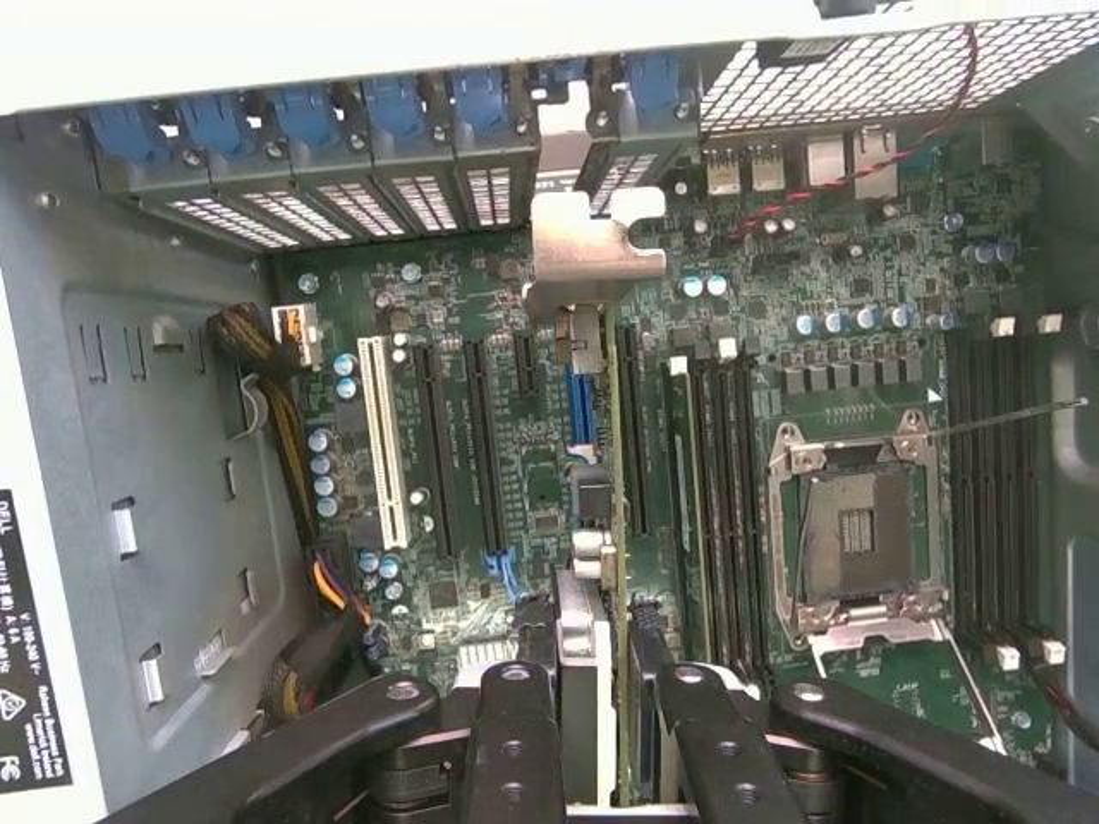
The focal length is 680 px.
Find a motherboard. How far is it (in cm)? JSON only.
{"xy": [780, 399], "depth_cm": 28.7}
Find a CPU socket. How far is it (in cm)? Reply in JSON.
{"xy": [852, 505], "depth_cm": 29.2}
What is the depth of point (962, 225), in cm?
28.4
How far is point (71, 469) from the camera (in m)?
0.146
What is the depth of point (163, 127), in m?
0.159
